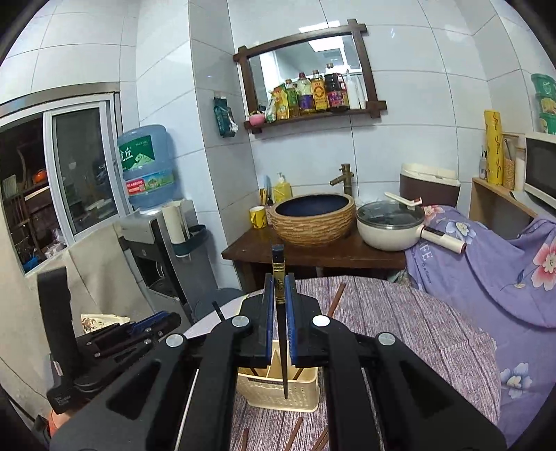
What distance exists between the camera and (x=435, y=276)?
570mm

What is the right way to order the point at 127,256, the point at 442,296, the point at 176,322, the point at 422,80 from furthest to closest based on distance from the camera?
the point at 127,256
the point at 422,80
the point at 442,296
the point at 176,322

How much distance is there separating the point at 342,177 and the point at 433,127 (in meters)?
0.575

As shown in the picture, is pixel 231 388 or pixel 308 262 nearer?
pixel 231 388

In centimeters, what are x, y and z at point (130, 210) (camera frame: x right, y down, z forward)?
(-83.9, -7.6, 100.5)

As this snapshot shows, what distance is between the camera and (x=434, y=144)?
0.819m

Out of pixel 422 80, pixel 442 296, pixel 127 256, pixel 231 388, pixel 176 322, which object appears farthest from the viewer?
pixel 127 256

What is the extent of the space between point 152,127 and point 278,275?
3.196 feet

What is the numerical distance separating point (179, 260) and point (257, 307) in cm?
96.3

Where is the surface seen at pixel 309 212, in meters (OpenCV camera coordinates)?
(0.158, -0.057, 1.062)

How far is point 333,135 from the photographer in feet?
3.342

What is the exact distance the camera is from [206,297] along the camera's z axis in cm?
104.8

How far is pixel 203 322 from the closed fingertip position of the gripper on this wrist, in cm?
52.2

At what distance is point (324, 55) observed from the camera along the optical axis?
0.857 metres

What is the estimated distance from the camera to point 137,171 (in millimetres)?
776

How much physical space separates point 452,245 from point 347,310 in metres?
0.408

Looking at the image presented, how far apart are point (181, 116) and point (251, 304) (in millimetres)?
1038

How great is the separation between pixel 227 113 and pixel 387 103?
79.9 cm

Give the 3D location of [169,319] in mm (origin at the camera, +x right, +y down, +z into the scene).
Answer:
(-116, 102, 191)

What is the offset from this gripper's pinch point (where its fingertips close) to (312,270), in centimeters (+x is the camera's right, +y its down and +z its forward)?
(17.9, 20.7, 95.5)

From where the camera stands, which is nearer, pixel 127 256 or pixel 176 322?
pixel 176 322

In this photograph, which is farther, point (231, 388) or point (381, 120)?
point (381, 120)

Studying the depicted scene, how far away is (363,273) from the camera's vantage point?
2.498ft

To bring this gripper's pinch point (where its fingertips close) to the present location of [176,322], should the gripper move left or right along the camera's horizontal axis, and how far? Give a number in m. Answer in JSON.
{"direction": "left", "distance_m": 0.111}

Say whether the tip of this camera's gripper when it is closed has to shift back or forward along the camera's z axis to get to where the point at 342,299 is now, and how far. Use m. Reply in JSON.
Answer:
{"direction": "forward", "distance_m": 0.416}

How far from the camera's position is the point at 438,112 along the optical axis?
0.740 m

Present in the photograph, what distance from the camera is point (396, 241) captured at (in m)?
0.660
